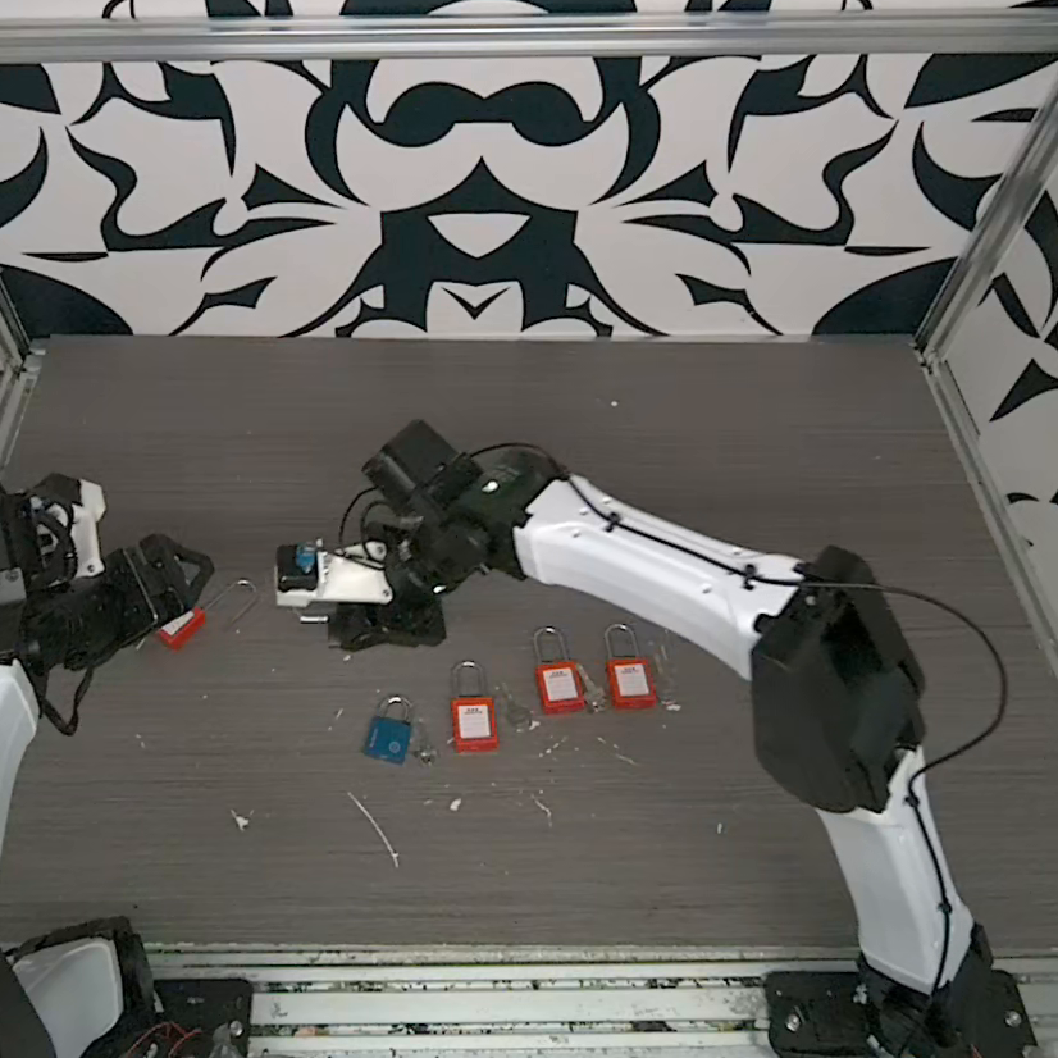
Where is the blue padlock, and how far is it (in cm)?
(388, 738), 89.8 cm
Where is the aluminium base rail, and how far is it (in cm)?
(319, 1025), 76.6 cm
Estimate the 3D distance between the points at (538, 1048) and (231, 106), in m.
0.927
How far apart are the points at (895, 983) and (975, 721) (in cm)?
24.4
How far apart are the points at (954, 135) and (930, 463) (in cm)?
37.0
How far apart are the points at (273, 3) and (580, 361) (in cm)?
57.6
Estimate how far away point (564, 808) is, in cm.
87.0
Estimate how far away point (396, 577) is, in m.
0.777
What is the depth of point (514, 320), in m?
1.270
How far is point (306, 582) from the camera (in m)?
0.751
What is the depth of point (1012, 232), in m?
1.126
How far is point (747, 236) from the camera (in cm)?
120.2
